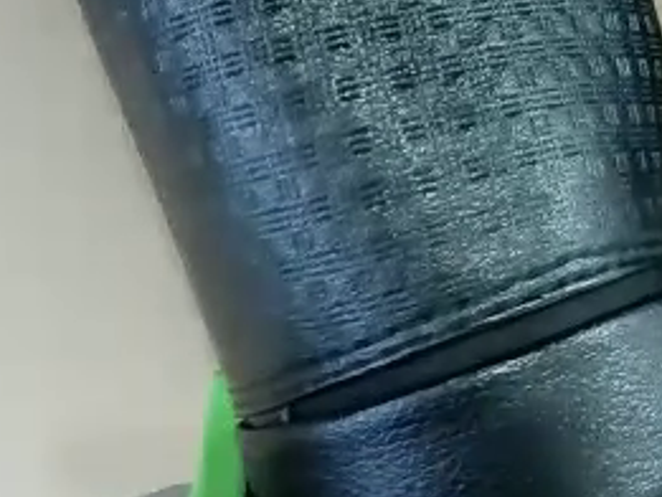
Prompt: How far off is point (450,412) from point (181,163)? Measure in m.
Response: 0.043

Prompt: Say the depth of point (582,226). Measure in m.
Response: 0.100

Prompt: Length of the straight line joining point (232,457) and point (320,8)? Measure in m.
Response: 0.060

Prompt: Find the depth of point (232,457). Measure in m.
Response: 0.121

Prompt: Point (536,495) is how far from point (102,287)? Measure in m.
Response: 0.106

Prompt: Does point (320,8) appear deeper in the image than point (102,287)?
Response: nope

